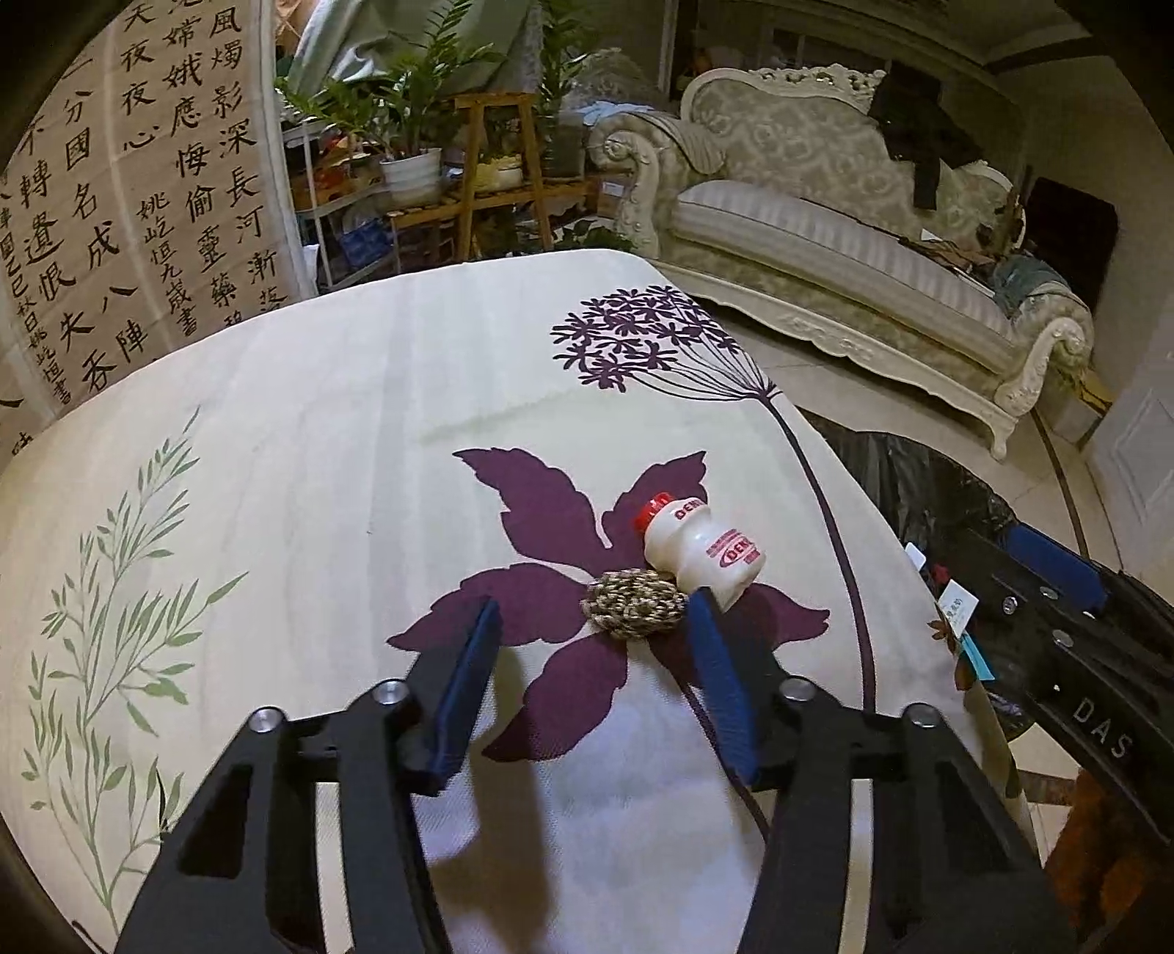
The small white bottle near x=701, y=547 — how wide is it in reality (cm)? Format: JSON -> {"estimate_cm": 2.2}
Can you tell how far the small white bottle near x=701, y=547 is from the camera (cm)? Format: JSON -> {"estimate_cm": 12.4}
As seen in the photo, which lies farther from the camera: the crumpled speckled ball near x=633, y=604 or the flowered tablecloth near x=331, y=456? Format: JSON -> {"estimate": "flowered tablecloth"}
